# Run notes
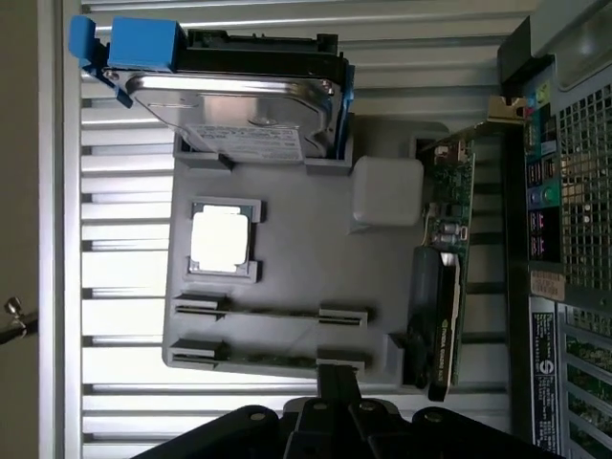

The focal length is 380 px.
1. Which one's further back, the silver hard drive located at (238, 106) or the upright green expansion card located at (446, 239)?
The upright green expansion card.
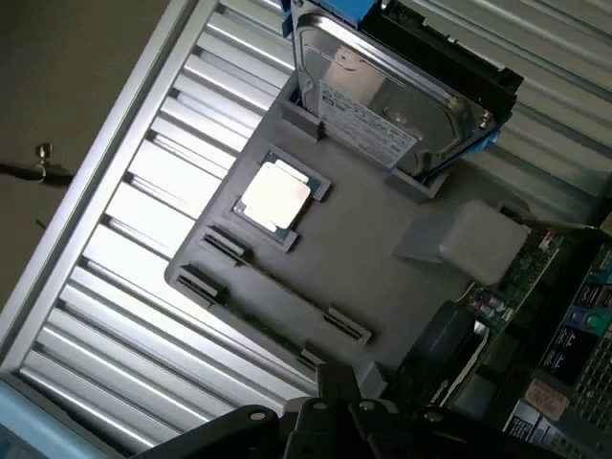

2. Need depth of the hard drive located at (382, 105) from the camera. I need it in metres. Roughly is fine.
0.18 meters.
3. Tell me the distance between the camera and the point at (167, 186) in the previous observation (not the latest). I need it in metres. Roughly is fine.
0.31 meters.
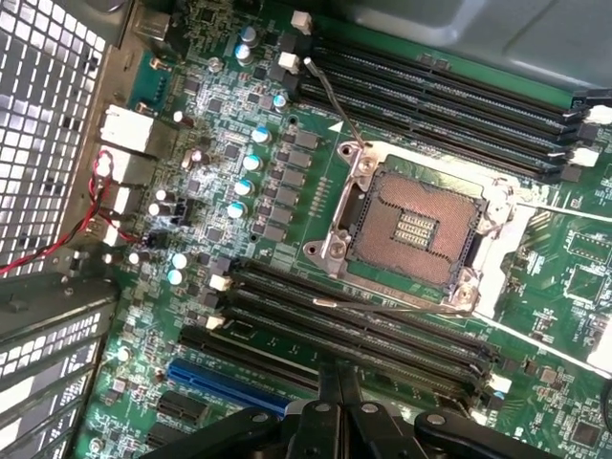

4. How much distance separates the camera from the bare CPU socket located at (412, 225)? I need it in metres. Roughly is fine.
0.20 meters.
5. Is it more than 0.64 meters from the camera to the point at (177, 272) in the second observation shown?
No.
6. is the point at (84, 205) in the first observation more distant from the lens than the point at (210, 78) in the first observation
Yes.
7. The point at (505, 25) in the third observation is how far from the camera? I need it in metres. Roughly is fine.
0.16 meters.
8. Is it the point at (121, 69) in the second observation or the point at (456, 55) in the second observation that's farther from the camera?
The point at (121, 69) in the second observation.
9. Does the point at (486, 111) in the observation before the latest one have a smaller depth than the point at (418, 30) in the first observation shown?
Yes.
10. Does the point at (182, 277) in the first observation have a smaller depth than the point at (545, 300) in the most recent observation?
No.
